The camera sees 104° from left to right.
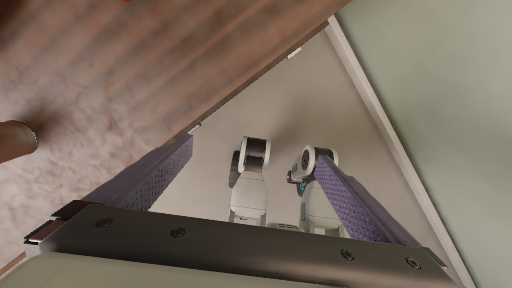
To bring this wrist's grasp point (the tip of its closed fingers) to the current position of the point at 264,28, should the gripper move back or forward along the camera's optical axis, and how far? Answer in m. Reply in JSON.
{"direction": "forward", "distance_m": 0.116}

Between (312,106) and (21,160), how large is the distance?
1.072m

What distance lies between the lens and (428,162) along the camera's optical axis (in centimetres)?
98.7

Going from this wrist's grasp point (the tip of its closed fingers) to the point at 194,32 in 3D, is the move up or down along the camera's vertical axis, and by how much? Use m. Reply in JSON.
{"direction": "up", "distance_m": 0.193}

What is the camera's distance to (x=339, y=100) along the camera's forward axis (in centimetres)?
109.1

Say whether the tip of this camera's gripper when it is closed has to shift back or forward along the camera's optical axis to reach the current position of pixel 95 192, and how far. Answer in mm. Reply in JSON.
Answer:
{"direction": "back", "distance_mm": 113}

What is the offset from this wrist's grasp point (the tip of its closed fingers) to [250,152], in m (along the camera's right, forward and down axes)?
(-0.020, 0.521, 0.019)

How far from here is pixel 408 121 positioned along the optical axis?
3.018ft

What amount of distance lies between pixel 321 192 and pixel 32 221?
758 millimetres

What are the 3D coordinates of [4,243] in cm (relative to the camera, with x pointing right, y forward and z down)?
(-57.3, 45.7, 22.7)

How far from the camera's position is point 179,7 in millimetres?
314

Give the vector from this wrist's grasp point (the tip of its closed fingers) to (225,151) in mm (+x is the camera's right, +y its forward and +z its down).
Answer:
(-179, 972, 32)

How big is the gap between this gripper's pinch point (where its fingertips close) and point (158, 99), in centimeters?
24.7

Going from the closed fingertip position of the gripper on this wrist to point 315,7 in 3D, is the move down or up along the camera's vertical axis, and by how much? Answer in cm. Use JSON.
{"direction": "up", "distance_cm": 22.6}

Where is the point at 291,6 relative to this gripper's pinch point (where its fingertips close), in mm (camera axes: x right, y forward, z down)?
(56, 107, -228)

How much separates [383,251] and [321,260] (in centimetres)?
2.7

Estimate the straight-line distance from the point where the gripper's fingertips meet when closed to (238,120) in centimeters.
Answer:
93.0

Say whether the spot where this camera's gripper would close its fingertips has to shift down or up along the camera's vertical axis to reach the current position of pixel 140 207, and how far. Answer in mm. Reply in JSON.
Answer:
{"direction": "down", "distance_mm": 24}

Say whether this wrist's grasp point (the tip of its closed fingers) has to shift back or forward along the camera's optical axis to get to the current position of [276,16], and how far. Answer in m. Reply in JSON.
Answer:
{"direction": "forward", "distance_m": 0.111}

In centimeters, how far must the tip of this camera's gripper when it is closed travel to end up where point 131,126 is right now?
28.8
